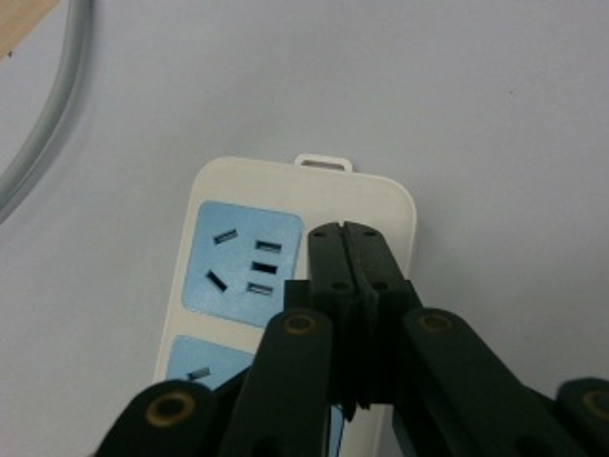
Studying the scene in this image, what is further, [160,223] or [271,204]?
[160,223]

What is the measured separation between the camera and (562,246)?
12.9 cm

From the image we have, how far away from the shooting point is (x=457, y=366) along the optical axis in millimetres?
60

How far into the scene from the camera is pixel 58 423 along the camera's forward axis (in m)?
0.17

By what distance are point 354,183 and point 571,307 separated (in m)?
0.08

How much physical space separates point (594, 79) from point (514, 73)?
0.02 metres

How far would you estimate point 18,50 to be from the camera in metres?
0.20

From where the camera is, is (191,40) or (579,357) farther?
(191,40)

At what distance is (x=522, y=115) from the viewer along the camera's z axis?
5.37 inches

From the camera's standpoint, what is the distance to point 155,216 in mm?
170

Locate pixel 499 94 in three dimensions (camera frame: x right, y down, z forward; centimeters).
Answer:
(6.6, -4.6, 13.9)

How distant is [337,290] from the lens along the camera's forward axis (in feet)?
0.25

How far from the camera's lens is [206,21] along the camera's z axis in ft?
0.57

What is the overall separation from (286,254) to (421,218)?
51 mm

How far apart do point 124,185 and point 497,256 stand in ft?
0.48

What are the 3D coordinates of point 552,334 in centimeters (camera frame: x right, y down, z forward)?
(7.7, 3.3, 12.7)

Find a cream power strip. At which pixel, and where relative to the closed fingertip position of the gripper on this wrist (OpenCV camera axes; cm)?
(305, 191), offset (-1.0, -1.9, 0.9)

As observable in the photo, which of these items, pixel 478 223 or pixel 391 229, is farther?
pixel 478 223
